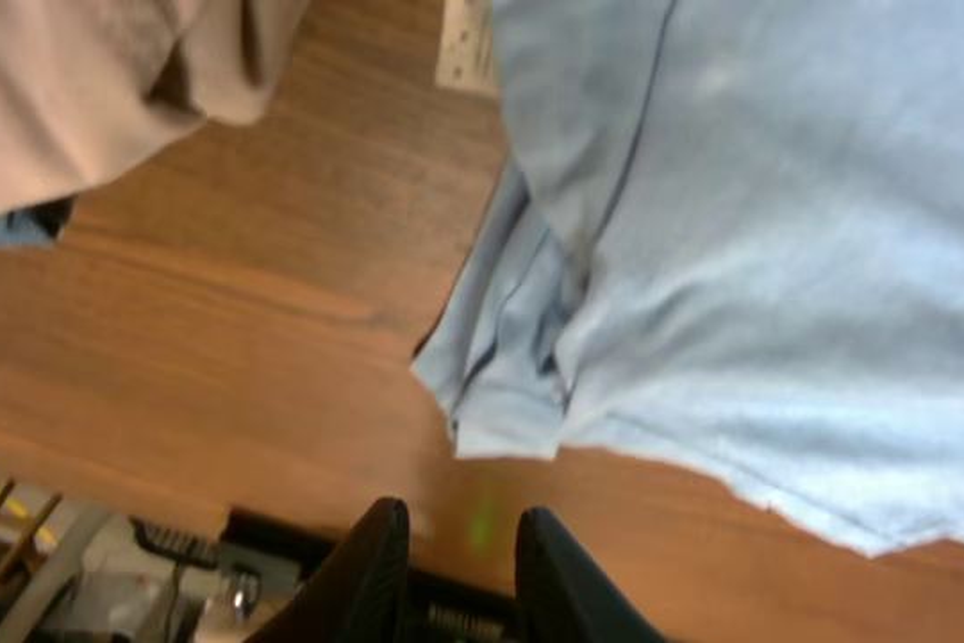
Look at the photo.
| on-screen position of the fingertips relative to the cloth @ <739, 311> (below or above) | below |
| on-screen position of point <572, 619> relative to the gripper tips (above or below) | below |
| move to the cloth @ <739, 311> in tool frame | right 7 centimeters; up 1 centimeter; forward 6 centimeters |
